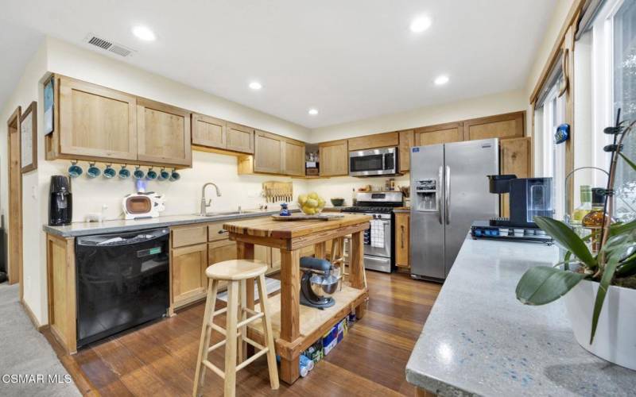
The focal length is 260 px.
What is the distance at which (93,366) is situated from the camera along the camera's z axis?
1.79 m

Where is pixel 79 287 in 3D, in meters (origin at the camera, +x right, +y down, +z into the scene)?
(-1.78, 0.66, 1.96)

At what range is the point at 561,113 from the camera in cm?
194

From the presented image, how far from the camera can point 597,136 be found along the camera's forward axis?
145cm

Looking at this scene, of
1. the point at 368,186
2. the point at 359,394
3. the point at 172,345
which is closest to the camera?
the point at 359,394

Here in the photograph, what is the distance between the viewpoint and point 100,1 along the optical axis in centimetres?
179

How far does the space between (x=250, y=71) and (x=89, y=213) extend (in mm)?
2106

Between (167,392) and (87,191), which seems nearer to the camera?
(167,392)

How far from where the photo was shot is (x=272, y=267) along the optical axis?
3.69m

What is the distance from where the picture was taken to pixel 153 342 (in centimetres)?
207

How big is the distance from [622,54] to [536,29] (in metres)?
1.11

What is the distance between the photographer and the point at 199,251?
2.76 metres

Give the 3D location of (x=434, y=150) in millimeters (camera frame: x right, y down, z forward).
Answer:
(1530, -632, 3455)

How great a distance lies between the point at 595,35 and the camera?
144 centimetres

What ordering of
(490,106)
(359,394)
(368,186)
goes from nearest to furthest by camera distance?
(359,394) → (490,106) → (368,186)

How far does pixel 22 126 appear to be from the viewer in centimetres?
273

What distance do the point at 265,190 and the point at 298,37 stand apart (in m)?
2.65

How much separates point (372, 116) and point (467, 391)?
4463mm

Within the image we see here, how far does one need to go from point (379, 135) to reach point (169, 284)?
11.8 feet

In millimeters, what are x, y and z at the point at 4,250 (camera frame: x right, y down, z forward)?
(-4300, 714, 3605)

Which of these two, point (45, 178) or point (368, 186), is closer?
point (45, 178)

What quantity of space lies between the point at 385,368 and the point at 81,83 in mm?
3324

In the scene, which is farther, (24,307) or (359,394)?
(24,307)
